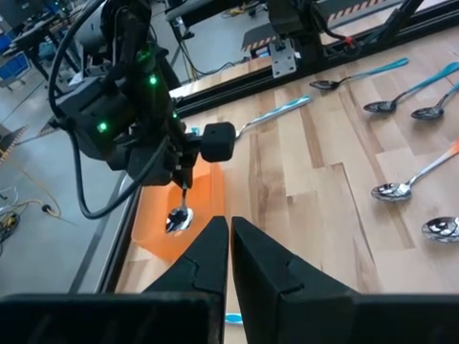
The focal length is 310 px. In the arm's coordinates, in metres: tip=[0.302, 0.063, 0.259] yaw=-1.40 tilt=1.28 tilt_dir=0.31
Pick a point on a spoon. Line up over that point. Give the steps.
Spoon: pixel (392, 192)
Spot straight below the gripper: below the image
Offset right in the image ≈ 0.129 m
Offset up in the image ≈ 0.205 m
Image right, in the arm's axes = (cos(yaw), sin(yaw)) = (cos(-1.40), sin(-1.40)) = (0.170, -0.985)
Image up, in the arm's axes = (-sin(yaw), cos(yaw)) = (0.985, 0.170)
Move = offset right * image right + offset up * image up = 0.129 * (0.170, -0.985) + 0.205 * (0.985, 0.170) = (0.224, -0.092) m
Goal = tip + move = (0.302, 0.063) + (0.224, -0.092) = (0.526, -0.029) m
Length of the move = sqrt(0.224^2 + (-0.092)^2) = 0.242 m
Lined up before the move (within 0.02 m)? 0.242 >= 0.02, so no
